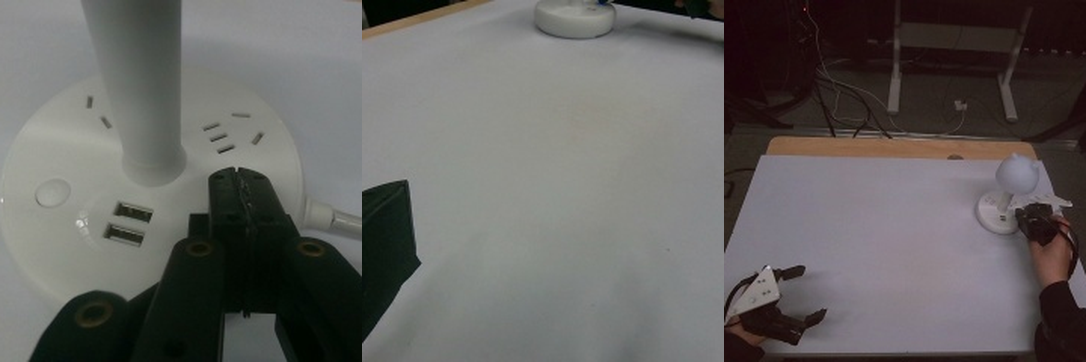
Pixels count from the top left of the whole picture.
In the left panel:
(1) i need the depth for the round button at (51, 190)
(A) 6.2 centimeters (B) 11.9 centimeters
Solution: B
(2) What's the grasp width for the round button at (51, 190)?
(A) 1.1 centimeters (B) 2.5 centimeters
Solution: A
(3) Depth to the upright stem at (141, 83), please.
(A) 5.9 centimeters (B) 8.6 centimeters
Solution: B
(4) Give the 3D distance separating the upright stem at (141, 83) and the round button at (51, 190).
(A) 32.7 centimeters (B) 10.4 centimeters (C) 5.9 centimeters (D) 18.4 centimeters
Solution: C
